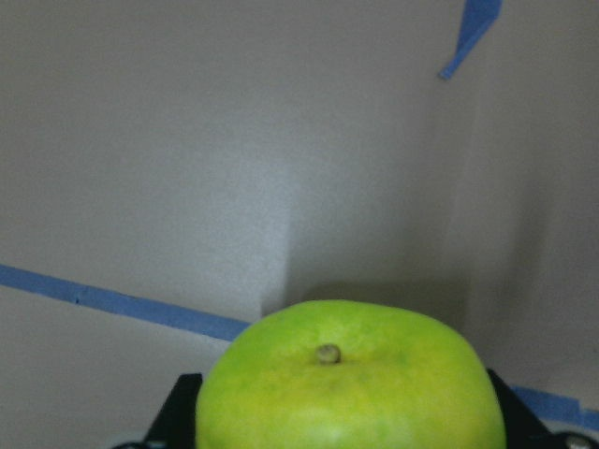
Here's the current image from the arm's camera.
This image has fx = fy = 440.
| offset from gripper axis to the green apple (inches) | left: 0.2 / up: 1.0 |
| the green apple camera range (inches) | 4.4 |
